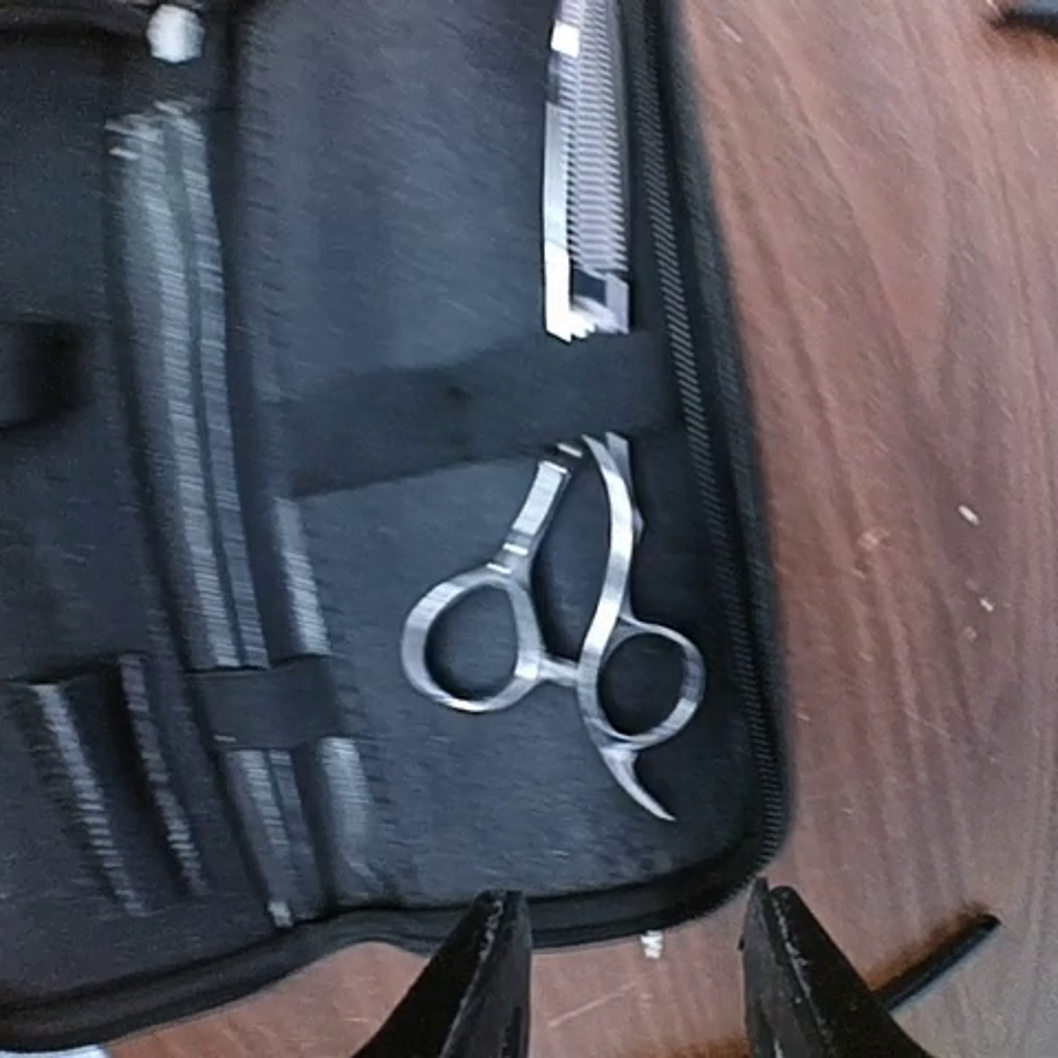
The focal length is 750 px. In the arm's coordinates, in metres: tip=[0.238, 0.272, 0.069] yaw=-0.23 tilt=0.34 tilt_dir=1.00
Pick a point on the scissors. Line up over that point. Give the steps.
Scissors: at (505, 571)
Where the gripper would land: (606, 773)
Gap right in the picture ≈ -0.018 m
Gap up in the picture ≈ 0.042 m
Picture right, in the arm's axes = (cos(yaw), sin(yaw)) = (cos(-0.23), sin(-0.23)) = (0.974, -0.228)
Picture up, in the arm's axes = (-sin(yaw), cos(yaw)) = (0.228, 0.974)
Move = gap right * picture right + gap up * picture up = -0.018 * (0.974, -0.228) + 0.042 * (0.228, 0.974) = (-0.008, 0.045) m
Target = tip + move = (0.238, 0.272) + (-0.008, 0.045) = (0.230, 0.317) m
Length of the move = sqrt((-0.008)^2 + 0.045^2) = 0.046 m
Lined up before moving (within 0.02 m)? 0.046 >= 0.02, so no
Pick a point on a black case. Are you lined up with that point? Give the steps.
Black case: at (186, 516)
Where the gripper would land: (606, 773)
Gap right in the picture ≈ -0.080 m
Gap up in the picture ≈ 0.054 m
Picture right, in the arm's axes = (cos(yaw), sin(yaw)) = (cos(-0.23), sin(-0.23)) = (0.974, -0.228)
Picture up, in the arm's axes = (-sin(yaw), cos(yaw)) = (0.228, 0.974)
Move = gap right * picture right + gap up * picture up = -0.080 * (0.974, -0.228) + 0.054 * (0.228, 0.974) = (-0.066, 0.071) m
Target = tip + move = (0.238, 0.272) + (-0.066, 0.071) = (0.172, 0.343) m
Length of the move = sqrt((-0.066)^2 + 0.071^2) = 0.097 m
Lined up (within 0.02 m)? 0.097 >= 0.02, so no
